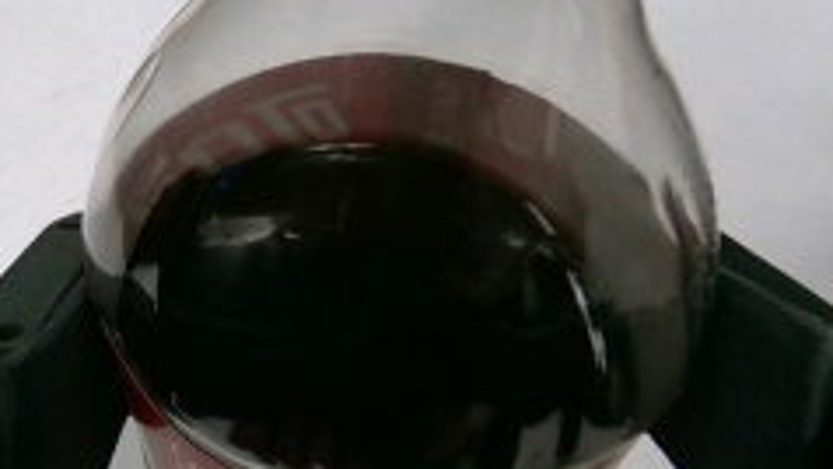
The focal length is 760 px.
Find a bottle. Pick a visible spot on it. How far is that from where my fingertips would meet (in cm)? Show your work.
Where the fingertips would meet: pixel (386, 262), depth ~ 11.2 cm
Bottle: pixel (404, 215), depth ~ 6.5 cm
Ahead = object depth - fingertip depth = 6.5 - 11.2 = -4.7 cm
Right of the fingertips ~ -0.3 cm
Down from the fingertips ~ -0.5 cm
Total distance = sqrt(ahead**2 + right**2 + down**2) = sqrt((-4.7)**2 + (-0.3)**2 + (-0.5)**2) = 4.7 cm
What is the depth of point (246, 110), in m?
0.067
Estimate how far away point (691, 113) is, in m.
0.321
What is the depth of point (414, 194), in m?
0.064
